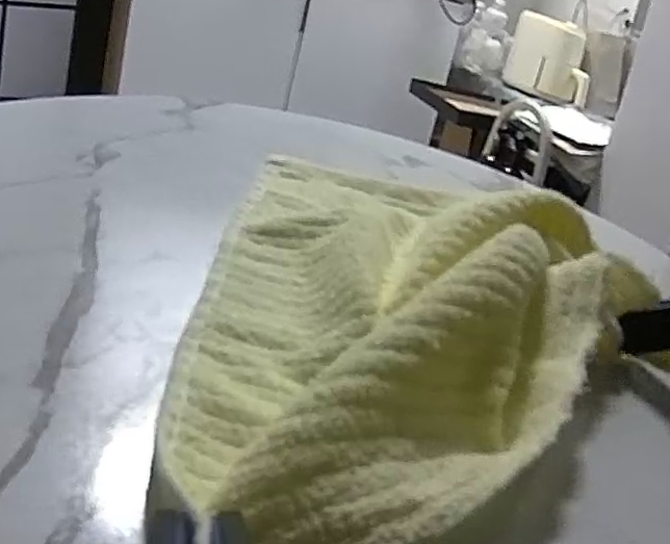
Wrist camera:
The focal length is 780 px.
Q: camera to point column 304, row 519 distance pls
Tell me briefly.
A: It's about 0.18 meters away.
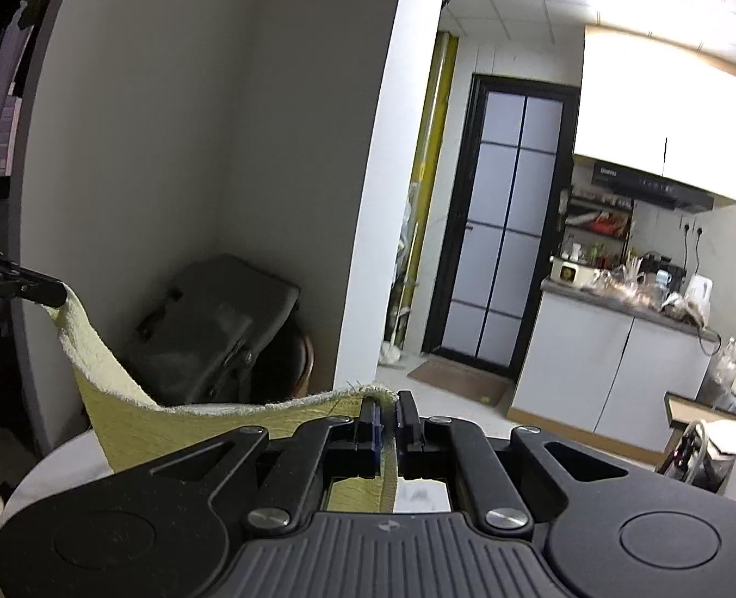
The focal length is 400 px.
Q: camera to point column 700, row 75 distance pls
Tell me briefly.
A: It's about 1.30 meters away.
